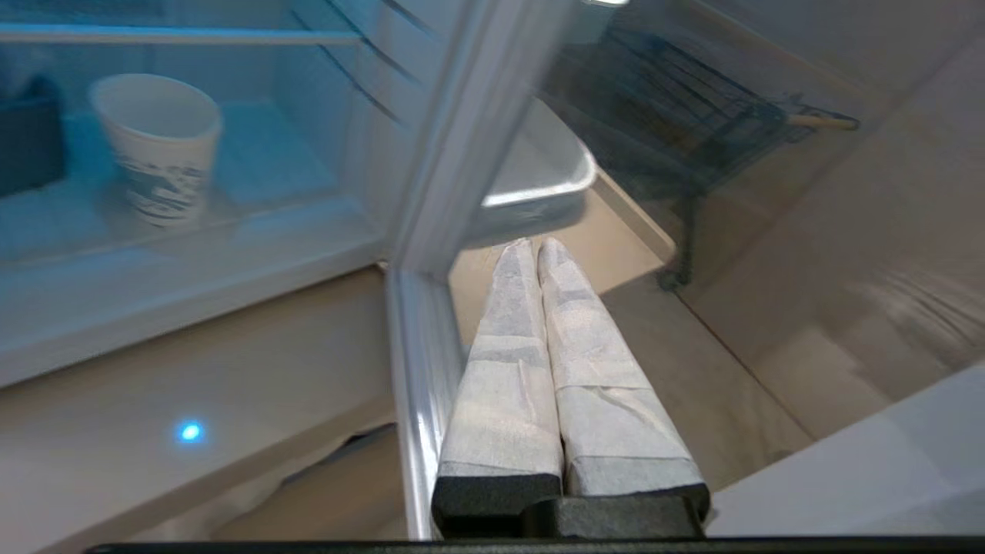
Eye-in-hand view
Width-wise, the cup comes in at 8.0 cm.
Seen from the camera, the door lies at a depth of 37.8 cm.
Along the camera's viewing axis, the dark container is 37.6 cm out.
